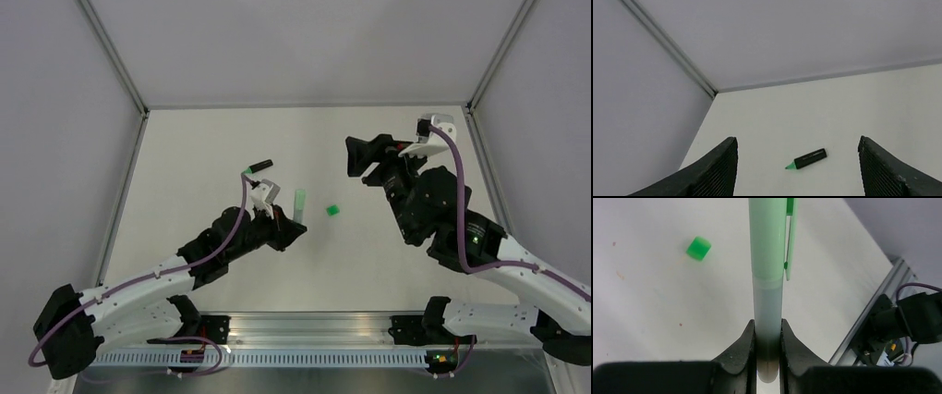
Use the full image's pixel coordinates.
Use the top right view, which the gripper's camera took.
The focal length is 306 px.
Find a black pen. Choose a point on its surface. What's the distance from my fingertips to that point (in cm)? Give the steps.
Where the fingertips would meet: pixel (797, 145), depth ~ 14.9 cm
Black pen: pixel (808, 160), depth ~ 67.6 cm
Ahead = object depth - fingertip depth = 67.6 - 14.9 = 52.7 cm
Right of the fingertips ~ 1.8 cm
Down from the fingertips ~ 10.8 cm
Straight-line distance = sqrt(ahead**2 + right**2 + down**2) = sqrt(52.7**2 + 1.8**2 + 10.8**2) = 53.8 cm
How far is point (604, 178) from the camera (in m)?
0.733
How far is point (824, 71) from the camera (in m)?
0.869
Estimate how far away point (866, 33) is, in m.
0.735
